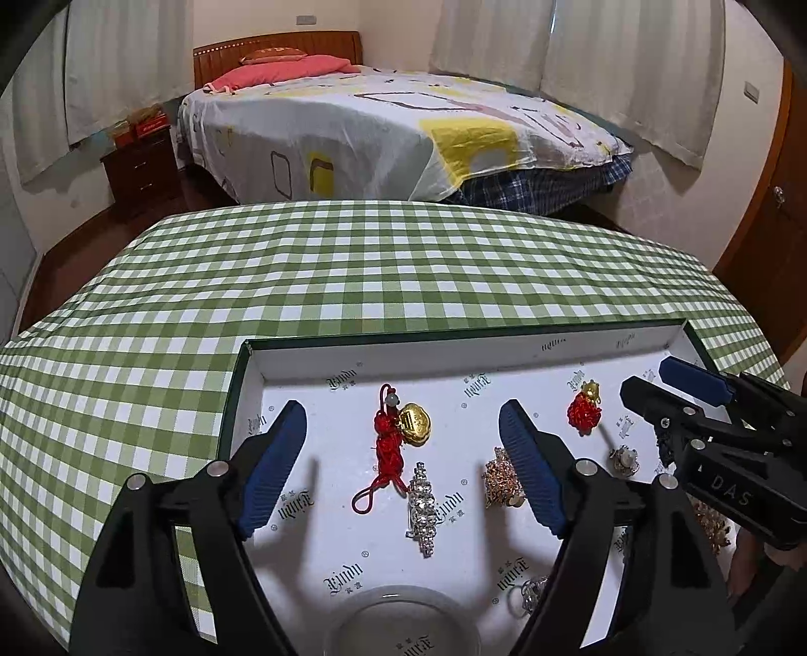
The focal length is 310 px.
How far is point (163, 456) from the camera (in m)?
0.127
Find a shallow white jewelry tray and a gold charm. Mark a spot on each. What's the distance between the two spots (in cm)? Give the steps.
Shallow white jewelry tray: pixel (318, 552), depth ~ 11.0 cm
Gold charm: pixel (413, 420), depth ~ 15.5 cm
Gap across the image ~ 7.0 cm
Depth gap = 15.5 - 11.0 = 4.5 cm
Total distance = sqrt(gap across the image**2 + depth gap**2) = sqrt(7.0**2 + 4.5**2) = 8.3 cm
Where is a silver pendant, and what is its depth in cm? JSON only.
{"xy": [421, 499], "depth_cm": 13.0}
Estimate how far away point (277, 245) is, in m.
0.285
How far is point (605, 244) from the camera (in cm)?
35.1
